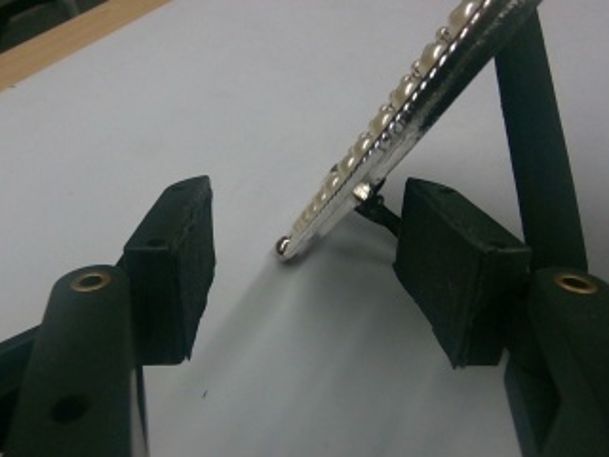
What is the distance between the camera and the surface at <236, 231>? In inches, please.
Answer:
It's roughly 8.2 inches from the lens.
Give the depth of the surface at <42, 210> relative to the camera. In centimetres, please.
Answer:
About 21.5 centimetres from the camera.
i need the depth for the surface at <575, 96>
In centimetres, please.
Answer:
Close to 27.9 centimetres.
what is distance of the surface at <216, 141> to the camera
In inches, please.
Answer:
Close to 9.9 inches.
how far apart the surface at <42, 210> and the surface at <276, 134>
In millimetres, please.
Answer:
I'd say 140 millimetres.
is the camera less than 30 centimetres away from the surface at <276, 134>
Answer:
Yes
